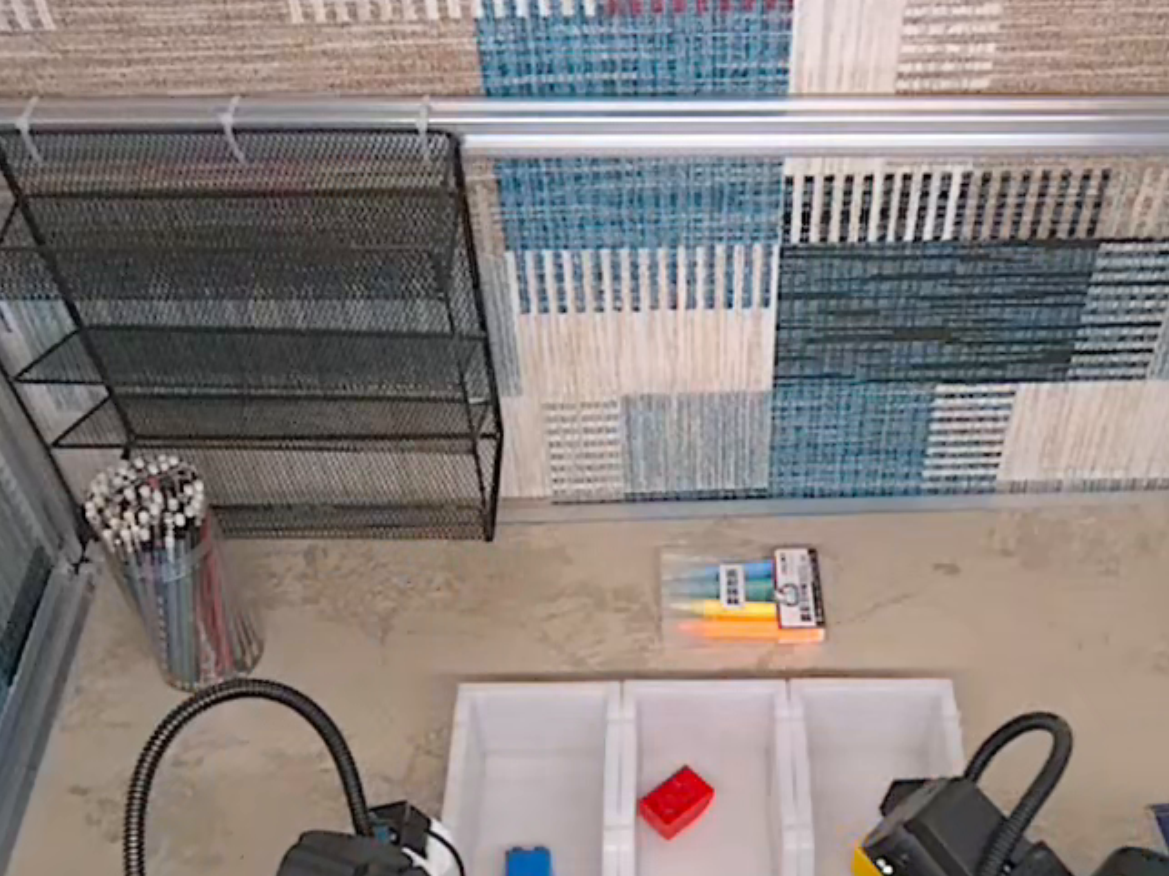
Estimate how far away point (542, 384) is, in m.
1.16
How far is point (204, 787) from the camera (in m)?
1.05
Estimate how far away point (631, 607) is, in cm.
115.9
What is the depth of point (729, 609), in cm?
113.2
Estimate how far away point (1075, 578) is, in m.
1.19
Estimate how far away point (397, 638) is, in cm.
114.4
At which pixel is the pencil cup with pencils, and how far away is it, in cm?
(157, 522), 97.7 cm
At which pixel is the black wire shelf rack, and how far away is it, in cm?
(288, 322), 111.2 cm
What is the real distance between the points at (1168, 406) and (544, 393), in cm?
54.1
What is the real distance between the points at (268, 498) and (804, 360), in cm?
49.6
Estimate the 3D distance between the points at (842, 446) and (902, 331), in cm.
12.9
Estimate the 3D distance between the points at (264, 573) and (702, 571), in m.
0.38
